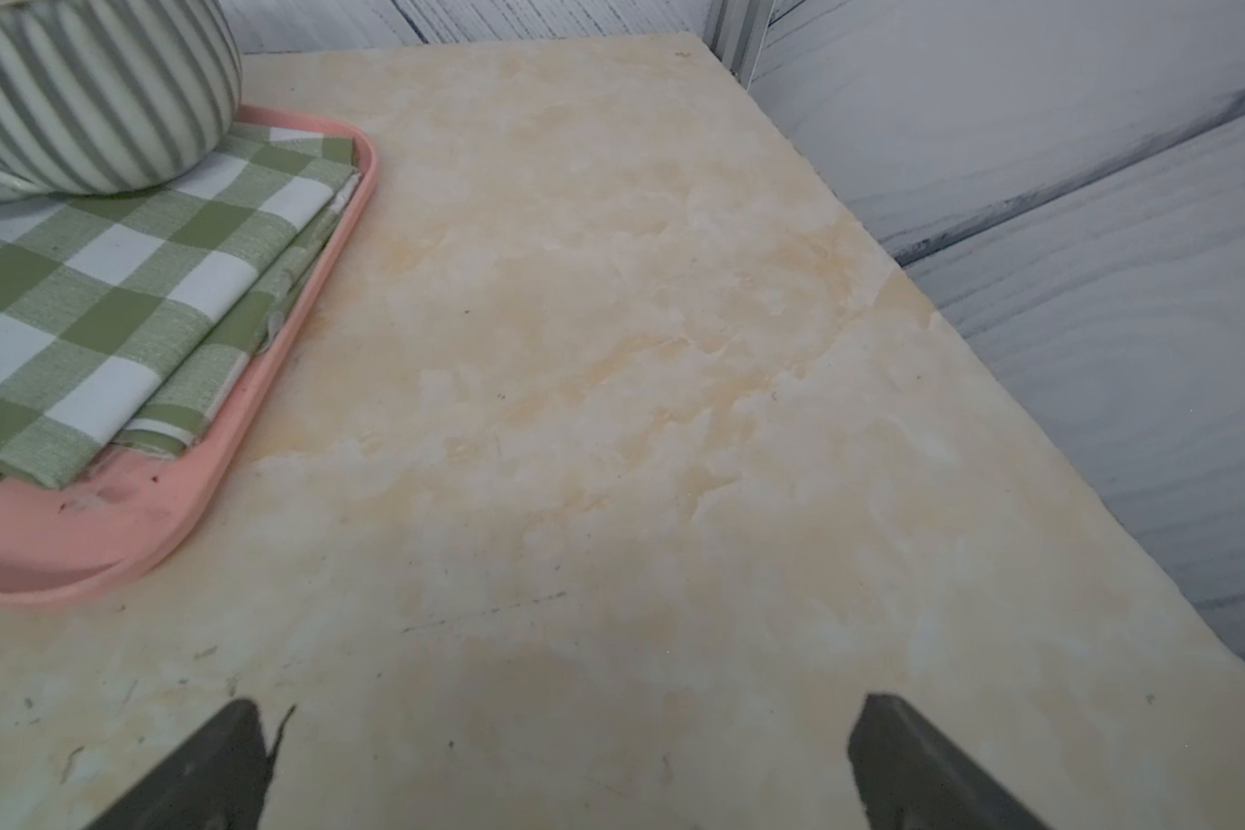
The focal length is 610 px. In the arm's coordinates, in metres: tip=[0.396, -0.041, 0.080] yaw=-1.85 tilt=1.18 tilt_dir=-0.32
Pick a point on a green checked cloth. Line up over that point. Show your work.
Green checked cloth: pixel (22, 313)
Spot straight below the gripper: (547, 771)
Error right in the picture ~ -0.179 m
Error up in the picture ~ 0.115 m
Picture right, in the arm's axes = (cos(yaw), sin(yaw)) = (cos(-1.85), sin(-1.85)) = (-0.276, -0.961)
Picture up, in the arm's axes = (-sin(yaw), cos(yaw)) = (0.961, -0.276)
Move = error right * picture right + error up * picture up = -0.179 * (-0.276, -0.961) + 0.115 * (0.961, -0.276) = (0.160, 0.140) m
New position = tip + move = (0.396, -0.041) + (0.160, 0.140) = (0.556, 0.099) m
Distance to move = sqrt(0.160**2 + 0.140**2) = 0.213 m
Lined up before the move (within 0.02 m)? 0.213 >= 0.02, so no
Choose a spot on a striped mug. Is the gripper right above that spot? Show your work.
Striped mug: pixel (59, 33)
Spot straight below the gripper: (547, 771)
Error right in the picture ~ -0.178 m
Error up in the picture ~ 0.187 m
Picture right, in the arm's axes = (cos(yaw), sin(yaw)) = (cos(-1.85), sin(-1.85)) = (-0.276, -0.961)
Picture up, in the arm's axes = (-sin(yaw), cos(yaw)) = (0.961, -0.276)
Move = error right * picture right + error up * picture up = -0.178 * (-0.276, -0.961) + 0.187 * (0.961, -0.276) = (0.229, 0.119) m
New position = tip + move = (0.396, -0.041) + (0.229, 0.119) = (0.625, 0.078) m
Distance to move = sqrt(0.229**2 + 0.119**2) = 0.258 m
Lined up (within 0.02 m)? 0.258 >= 0.02, so no
